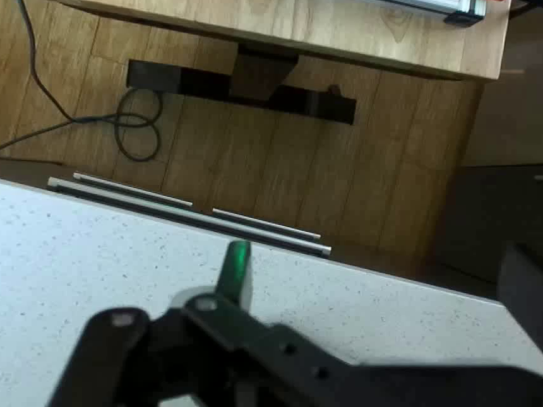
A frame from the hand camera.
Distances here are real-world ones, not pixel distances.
The point at 376,402 and the point at 234,108 sit about 134.0 centimeters from each other.
The camera's distance to the point at 9,83 comes out to 130.0 centimeters.
The z-distance from the camera to the point at 418,402 is 8.2 centimeters.
Seen from the camera, the point at 47,300 lies at a depth of 45.4 centimeters.
